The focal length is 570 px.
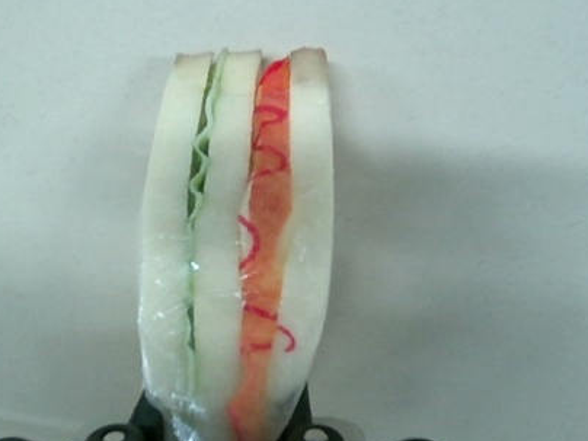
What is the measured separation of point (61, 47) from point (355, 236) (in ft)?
0.382

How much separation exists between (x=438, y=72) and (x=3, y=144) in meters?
0.147

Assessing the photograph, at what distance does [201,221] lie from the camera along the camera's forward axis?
129 mm

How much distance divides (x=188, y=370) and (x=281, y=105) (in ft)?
0.221

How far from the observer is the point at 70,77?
0.182 metres

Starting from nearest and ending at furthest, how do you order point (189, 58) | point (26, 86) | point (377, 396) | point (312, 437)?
point (312, 437) < point (189, 58) < point (26, 86) < point (377, 396)

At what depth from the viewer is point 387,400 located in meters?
0.220

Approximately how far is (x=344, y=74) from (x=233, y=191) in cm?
7.2

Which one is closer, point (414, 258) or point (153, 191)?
point (153, 191)

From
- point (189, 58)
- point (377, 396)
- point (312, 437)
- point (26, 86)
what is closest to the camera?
point (312, 437)

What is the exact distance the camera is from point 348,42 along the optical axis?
179 millimetres

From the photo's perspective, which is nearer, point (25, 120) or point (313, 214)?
point (313, 214)

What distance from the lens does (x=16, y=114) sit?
0.185 m

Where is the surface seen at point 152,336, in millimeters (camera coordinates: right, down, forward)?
(-32, 26, 125)

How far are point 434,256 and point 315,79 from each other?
0.284 ft

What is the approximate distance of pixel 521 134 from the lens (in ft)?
0.620

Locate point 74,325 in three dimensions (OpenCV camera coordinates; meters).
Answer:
(-0.082, 0.039, 0.209)

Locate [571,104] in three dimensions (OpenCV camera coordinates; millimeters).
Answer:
(91, -38, 186)

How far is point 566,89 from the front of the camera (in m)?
0.185

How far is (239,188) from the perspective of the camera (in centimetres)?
13.2

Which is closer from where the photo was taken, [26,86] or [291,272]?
[291,272]

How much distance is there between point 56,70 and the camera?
181mm

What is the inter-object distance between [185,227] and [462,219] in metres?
0.108
